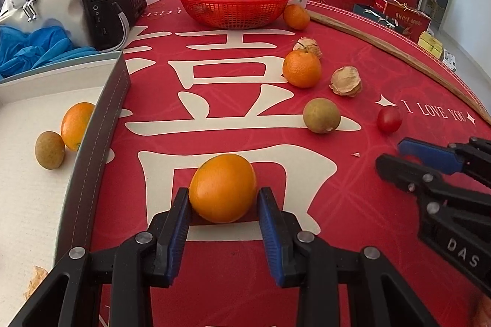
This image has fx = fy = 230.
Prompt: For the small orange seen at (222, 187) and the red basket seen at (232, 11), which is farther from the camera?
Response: The red basket, I'd say.

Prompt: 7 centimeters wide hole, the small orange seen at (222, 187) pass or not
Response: yep

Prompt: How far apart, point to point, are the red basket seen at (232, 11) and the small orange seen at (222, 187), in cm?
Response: About 21.0 centimeters apart.

